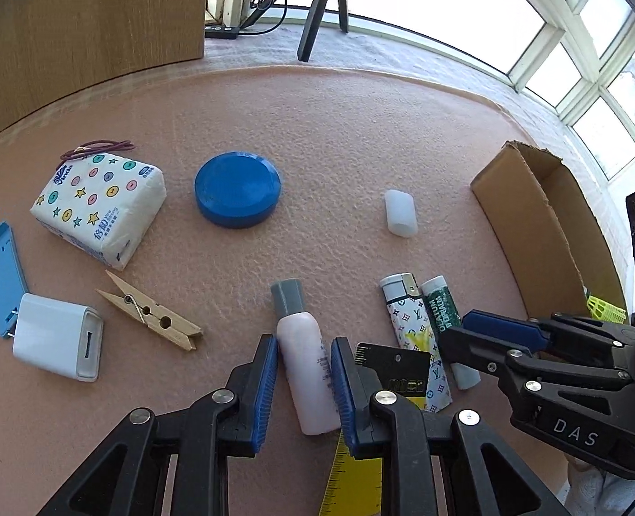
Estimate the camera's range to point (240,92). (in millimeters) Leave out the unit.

206

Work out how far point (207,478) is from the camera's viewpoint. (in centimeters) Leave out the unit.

4.4

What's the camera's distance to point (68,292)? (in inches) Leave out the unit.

4.2

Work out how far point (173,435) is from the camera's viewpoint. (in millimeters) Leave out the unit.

60

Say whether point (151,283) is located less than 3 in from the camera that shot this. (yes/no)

no

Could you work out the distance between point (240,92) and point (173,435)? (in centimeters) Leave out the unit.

24.6

